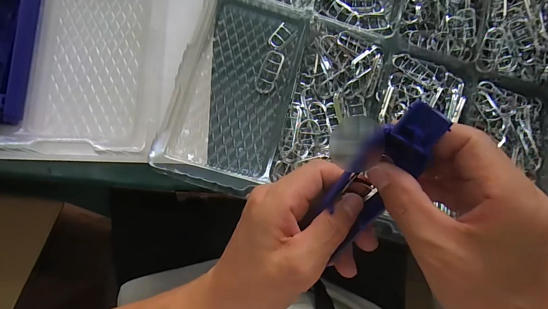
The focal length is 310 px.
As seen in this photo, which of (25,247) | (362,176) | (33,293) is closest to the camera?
(362,176)

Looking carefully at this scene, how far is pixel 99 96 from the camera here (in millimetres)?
331

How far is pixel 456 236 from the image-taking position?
164 millimetres

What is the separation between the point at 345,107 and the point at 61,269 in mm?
478

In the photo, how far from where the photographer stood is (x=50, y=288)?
0.447 metres

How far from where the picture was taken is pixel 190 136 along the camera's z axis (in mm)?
330

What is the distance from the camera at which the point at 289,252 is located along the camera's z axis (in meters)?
0.196

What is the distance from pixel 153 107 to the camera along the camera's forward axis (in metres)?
0.327

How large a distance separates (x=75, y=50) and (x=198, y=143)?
17.0cm

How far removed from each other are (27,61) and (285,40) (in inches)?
10.69

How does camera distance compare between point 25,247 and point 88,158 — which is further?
point 25,247

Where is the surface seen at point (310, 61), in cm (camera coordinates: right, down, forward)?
(4.3, -10.9, 35.8)

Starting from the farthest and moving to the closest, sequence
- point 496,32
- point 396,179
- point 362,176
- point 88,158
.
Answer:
point 496,32, point 88,158, point 362,176, point 396,179

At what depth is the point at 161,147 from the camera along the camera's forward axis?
0.299 meters

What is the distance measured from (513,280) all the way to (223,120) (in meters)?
0.277

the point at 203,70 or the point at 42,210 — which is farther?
the point at 42,210

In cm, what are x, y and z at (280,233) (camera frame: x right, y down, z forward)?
(0.5, 5.2, 20.1)

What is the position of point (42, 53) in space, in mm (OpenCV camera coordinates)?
(-245, -107, 324)

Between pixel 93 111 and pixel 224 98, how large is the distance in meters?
0.140

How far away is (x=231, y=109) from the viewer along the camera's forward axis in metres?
0.344

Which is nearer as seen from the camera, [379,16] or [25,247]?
[379,16]

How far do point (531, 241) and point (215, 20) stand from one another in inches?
13.56

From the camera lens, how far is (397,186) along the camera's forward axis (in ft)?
0.593
